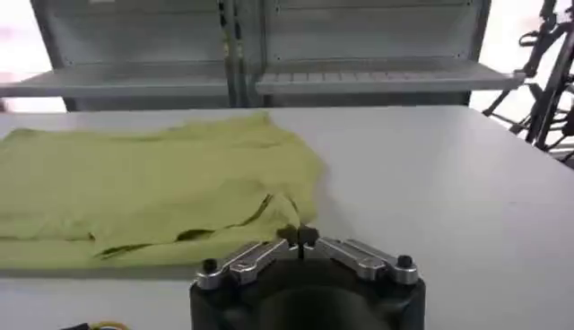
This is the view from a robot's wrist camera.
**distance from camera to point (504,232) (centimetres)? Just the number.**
28.4

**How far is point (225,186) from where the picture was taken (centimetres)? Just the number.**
34.5

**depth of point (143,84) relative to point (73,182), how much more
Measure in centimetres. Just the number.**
69.0

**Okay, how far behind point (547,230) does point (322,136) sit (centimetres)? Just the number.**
19.8

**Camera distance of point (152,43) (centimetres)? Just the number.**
132.9

